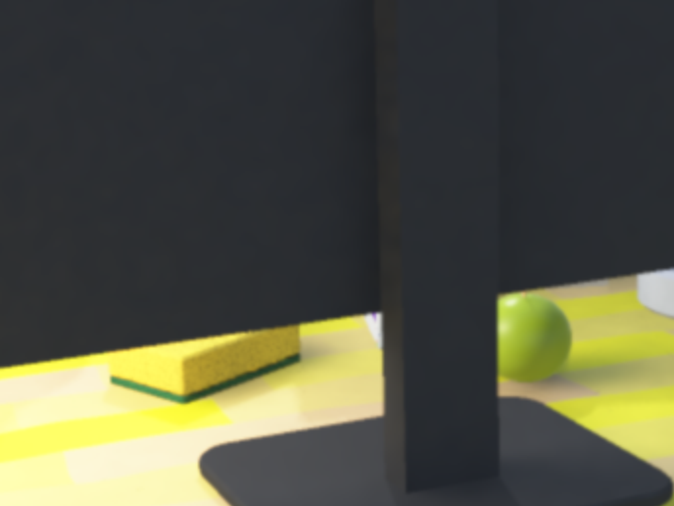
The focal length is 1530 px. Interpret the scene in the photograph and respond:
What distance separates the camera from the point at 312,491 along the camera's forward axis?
80.9 cm

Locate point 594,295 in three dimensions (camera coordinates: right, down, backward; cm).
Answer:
(19.7, 3.3, -120.1)

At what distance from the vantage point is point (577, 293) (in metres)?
1.208

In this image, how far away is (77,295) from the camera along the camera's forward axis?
73.5 cm

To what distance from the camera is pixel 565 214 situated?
0.838 m

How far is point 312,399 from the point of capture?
0.981m

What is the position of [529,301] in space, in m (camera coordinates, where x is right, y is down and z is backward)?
(0.122, 0.031, -0.990)

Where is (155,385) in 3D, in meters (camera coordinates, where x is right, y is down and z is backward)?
(-0.117, 0.086, -0.987)

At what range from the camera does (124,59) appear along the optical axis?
28.37 inches

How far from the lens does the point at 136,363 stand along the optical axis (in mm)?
996

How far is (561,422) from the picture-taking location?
0.902 meters

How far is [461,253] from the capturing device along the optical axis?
30.96 inches
